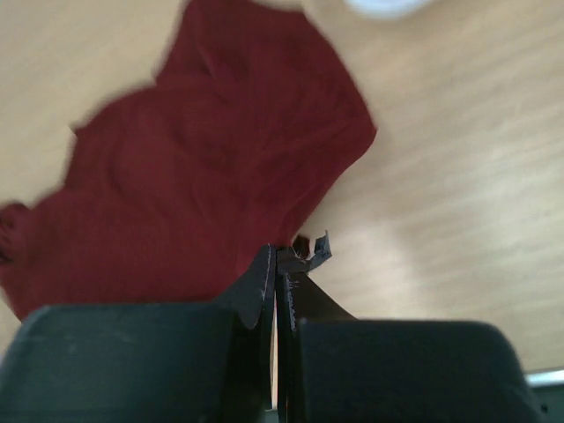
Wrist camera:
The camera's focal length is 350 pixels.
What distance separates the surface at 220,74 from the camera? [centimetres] I'd estimate 36.8 cm.
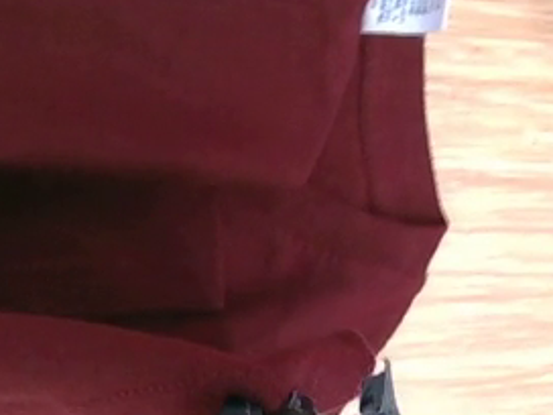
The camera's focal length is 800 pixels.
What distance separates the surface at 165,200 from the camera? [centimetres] I'd estimate 25.9 cm.
